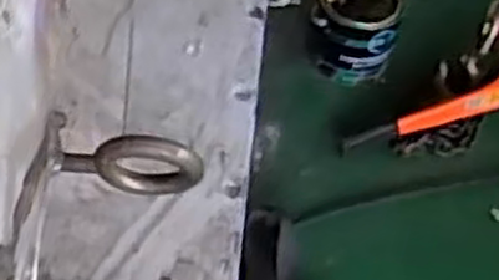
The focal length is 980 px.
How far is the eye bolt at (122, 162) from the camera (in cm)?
63.3
